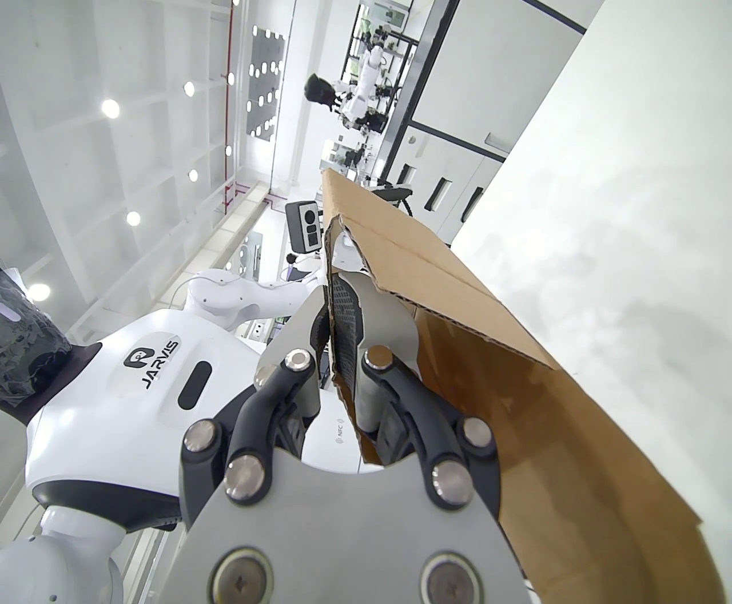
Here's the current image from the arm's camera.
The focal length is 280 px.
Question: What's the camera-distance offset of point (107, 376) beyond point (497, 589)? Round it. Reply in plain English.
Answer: The depth of point (107, 376) exceeds that of point (497, 589) by 28 cm.

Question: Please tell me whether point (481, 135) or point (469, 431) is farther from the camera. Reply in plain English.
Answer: Between point (481, 135) and point (469, 431), the object deeper in the scene is point (481, 135).

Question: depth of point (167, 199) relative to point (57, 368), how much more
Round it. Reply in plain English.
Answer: Behind point (57, 368), at a greater camera distance, sits point (167, 199), by 463 cm.

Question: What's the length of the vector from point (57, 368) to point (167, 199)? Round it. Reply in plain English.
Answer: The distance separating point (57, 368) and point (167, 199) is roughly 588 cm.

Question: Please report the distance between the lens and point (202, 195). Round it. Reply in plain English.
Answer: The distance from the camera to point (202, 195) is 575 cm.

